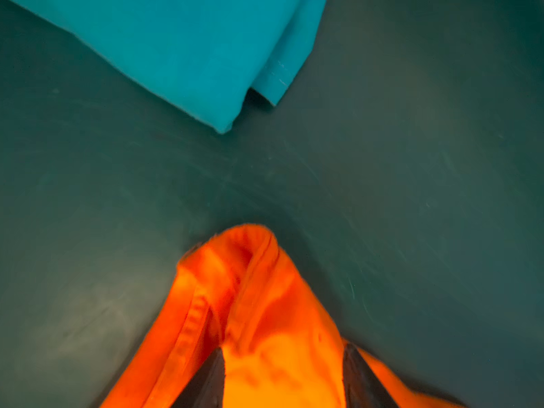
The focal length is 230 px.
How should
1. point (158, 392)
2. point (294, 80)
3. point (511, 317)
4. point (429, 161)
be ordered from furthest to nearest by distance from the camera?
point (511, 317) > point (429, 161) > point (294, 80) > point (158, 392)

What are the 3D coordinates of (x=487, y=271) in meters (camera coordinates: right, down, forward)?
(0.186, 0.054, 0.185)

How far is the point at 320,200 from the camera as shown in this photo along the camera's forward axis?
0.157 meters

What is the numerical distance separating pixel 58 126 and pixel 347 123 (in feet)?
0.554

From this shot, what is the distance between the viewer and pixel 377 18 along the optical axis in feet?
0.502

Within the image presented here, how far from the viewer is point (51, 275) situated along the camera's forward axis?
0.136 metres

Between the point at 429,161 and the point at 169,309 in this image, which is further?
the point at 429,161

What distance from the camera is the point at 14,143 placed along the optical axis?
12.9 centimetres

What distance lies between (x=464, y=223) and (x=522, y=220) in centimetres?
6.1

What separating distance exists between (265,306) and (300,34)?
0.471 ft

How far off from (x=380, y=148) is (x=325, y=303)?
0.112 meters

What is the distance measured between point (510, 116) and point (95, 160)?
0.969 feet

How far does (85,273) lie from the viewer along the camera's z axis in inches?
5.44

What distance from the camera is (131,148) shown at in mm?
137

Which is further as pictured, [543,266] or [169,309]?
[543,266]

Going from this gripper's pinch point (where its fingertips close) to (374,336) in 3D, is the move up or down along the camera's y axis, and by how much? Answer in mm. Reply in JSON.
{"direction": "down", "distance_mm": 42}

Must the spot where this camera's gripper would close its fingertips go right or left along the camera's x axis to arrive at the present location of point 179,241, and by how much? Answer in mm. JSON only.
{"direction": "left", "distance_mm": 62}

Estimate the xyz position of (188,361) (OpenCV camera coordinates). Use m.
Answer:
(-0.045, 0.080, 0.123)

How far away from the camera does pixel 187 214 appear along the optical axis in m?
0.144

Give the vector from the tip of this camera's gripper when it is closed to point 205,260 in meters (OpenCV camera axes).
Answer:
(-0.041, -0.025, 0.038)

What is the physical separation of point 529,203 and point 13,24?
0.366 metres

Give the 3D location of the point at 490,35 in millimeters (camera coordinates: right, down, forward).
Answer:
(162, -116, 167)

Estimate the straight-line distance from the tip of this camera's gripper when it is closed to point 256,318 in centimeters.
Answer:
3.0

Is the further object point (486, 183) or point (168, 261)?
point (486, 183)

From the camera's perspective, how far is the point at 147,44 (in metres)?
0.110

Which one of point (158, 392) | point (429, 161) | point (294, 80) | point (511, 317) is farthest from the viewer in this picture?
point (511, 317)

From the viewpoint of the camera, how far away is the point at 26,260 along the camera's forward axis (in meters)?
0.134
